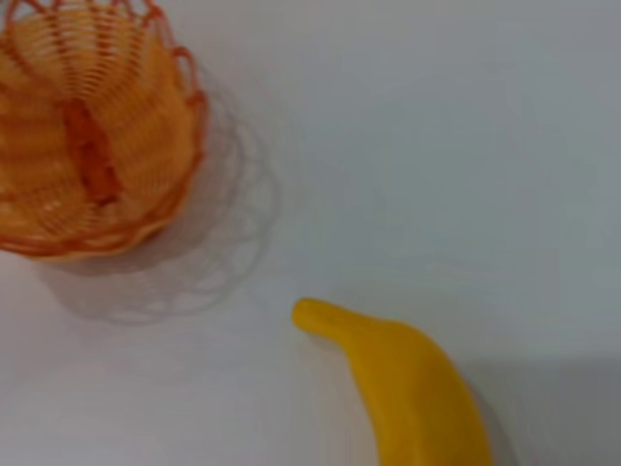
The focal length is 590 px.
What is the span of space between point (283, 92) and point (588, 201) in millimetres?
166

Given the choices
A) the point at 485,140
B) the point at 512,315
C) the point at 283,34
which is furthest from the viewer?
the point at 283,34

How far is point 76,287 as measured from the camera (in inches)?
10.74

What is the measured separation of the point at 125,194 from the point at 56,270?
0.050 meters

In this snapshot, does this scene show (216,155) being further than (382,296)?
Yes

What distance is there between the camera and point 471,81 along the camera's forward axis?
0.318 metres

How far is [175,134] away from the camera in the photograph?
1.047 feet

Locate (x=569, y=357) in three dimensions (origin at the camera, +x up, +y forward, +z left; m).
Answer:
(-0.048, 0.233, -0.099)

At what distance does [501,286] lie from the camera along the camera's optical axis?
9.91 inches

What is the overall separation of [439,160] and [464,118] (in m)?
0.031

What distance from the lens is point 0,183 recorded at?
0.310 m

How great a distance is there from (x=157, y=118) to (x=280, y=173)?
8.4 centimetres

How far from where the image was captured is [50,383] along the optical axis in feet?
0.819

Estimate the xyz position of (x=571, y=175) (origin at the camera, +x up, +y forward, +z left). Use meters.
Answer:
(0.028, 0.278, -0.119)

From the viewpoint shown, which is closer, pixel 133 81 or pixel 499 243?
pixel 499 243

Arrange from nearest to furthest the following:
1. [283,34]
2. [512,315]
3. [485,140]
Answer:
[512,315], [485,140], [283,34]

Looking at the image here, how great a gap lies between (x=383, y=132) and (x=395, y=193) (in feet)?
0.133

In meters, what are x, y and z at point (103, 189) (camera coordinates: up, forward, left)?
(0.023, 0.307, 0.111)

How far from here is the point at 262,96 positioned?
32.7 cm

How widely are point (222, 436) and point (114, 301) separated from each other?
0.272 feet

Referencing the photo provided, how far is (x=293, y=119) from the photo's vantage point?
0.316 meters

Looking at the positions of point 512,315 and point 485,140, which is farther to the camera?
point 485,140

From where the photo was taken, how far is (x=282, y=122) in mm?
315
